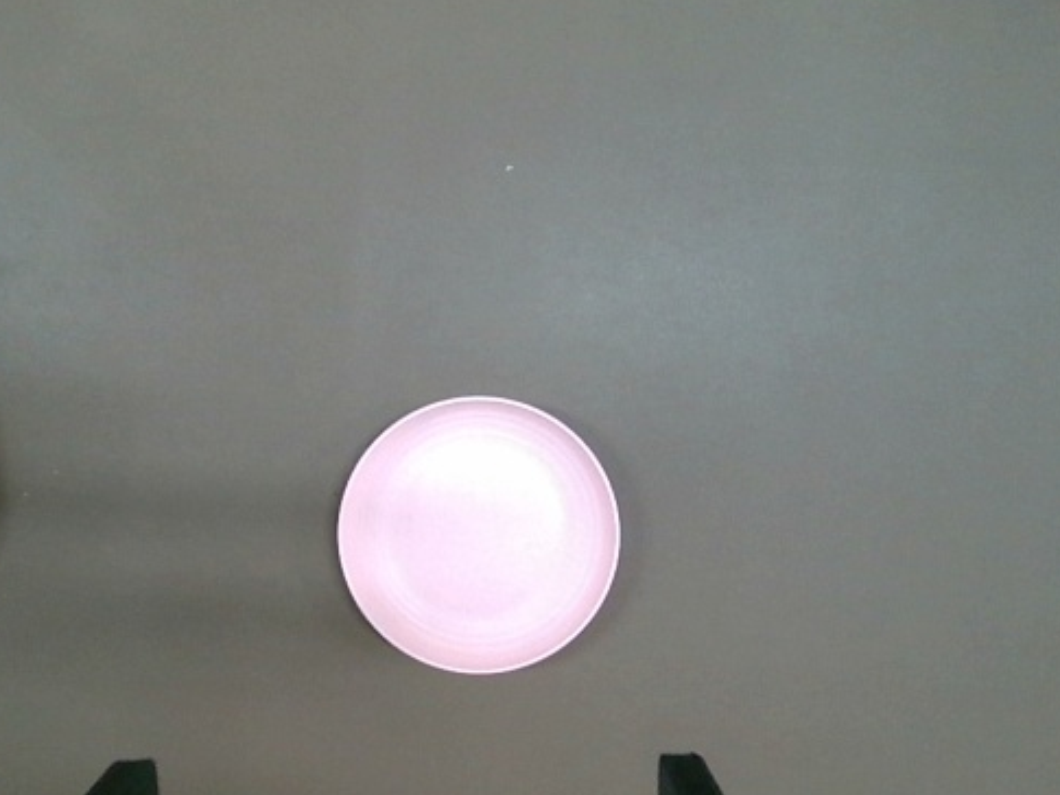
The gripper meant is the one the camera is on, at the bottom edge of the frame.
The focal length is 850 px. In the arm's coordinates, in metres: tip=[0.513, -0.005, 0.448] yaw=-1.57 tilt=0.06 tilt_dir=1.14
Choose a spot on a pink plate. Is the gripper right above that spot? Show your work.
Pink plate: pixel (477, 507)
Spot straight below the gripper: (479, 494)
Gap right in the picture ≈ -0.002 m
Gap up in the picture ≈ -0.009 m
Picture right, in the arm's axes = (cos(yaw), sin(yaw)) = (cos(-1.57), sin(-1.57)) = (0.001, -1.000)
Picture up, in the arm's axes = (-sin(yaw), cos(yaw)) = (1.000, 0.001)
Move = gap right · picture right + gap up · picture up = -0.002 · (0.001, -1.000) + (-0.009) · (1.000, 0.001) = (-0.009, 0.002) m
New position = tip + move = (0.513, -0.005) + (-0.009, 0.002) = (0.504, -0.003) m
Distance to move = √((-0.009)² + 0.002²) = 0.009 m
Lined up (within 0.02 m)? 0.009 < 0.02, so yes
